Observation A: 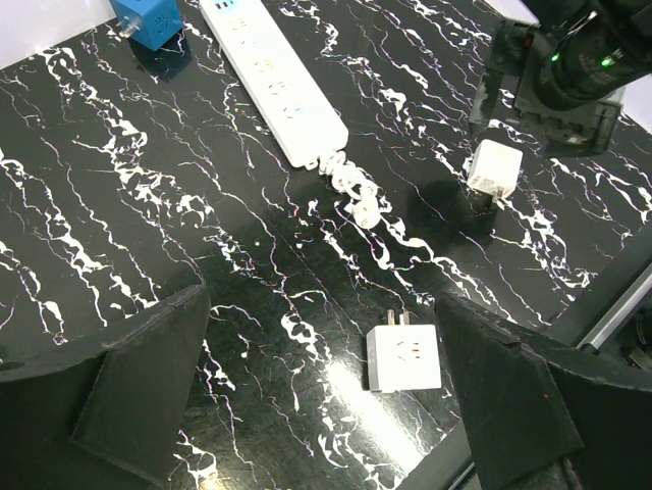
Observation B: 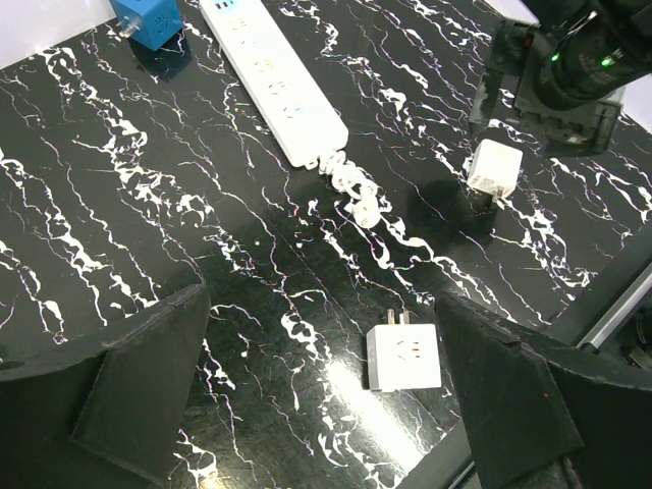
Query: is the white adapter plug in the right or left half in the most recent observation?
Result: right
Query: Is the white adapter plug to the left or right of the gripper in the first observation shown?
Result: right
